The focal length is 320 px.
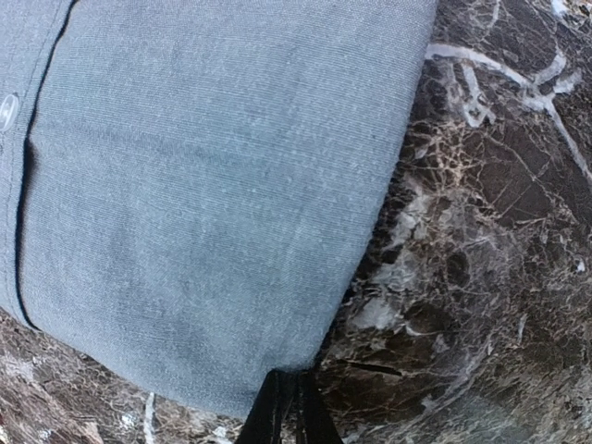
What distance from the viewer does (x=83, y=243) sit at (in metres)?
0.093

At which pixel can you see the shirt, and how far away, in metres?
(203, 185), 0.088 metres

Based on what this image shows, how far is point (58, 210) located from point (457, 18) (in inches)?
5.97

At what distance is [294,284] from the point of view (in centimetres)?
8.9

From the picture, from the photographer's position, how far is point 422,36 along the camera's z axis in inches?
2.97

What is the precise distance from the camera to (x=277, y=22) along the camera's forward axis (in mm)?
81

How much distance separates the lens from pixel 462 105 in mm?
81

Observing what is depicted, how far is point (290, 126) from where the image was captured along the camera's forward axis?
8.4 cm

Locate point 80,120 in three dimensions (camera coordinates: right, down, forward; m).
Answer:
(-0.071, -0.035, 0.090)

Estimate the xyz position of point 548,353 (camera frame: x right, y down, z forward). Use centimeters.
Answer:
(9.4, 4.7, 8.1)

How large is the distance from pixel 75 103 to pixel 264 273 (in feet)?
0.290

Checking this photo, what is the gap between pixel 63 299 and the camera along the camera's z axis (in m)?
0.094

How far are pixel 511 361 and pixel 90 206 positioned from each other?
0.153m

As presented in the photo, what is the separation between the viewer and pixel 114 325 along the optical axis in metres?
0.093

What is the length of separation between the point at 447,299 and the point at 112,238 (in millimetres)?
107
